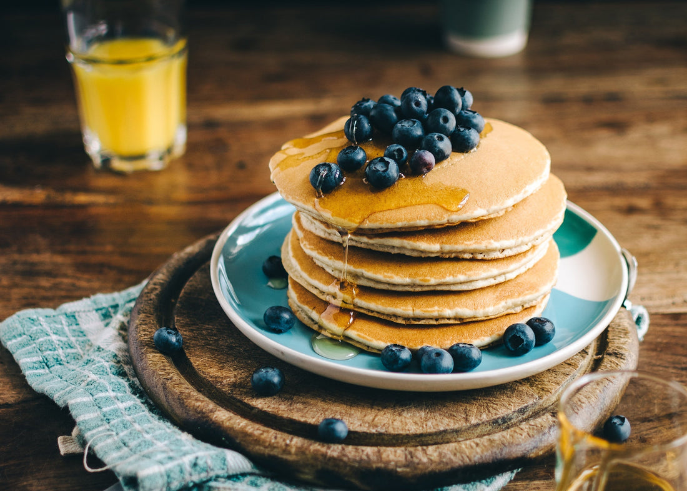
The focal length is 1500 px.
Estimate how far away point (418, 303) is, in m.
0.671
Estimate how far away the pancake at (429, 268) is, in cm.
66.7
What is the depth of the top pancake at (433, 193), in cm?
66.9
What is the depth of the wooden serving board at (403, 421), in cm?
64.6
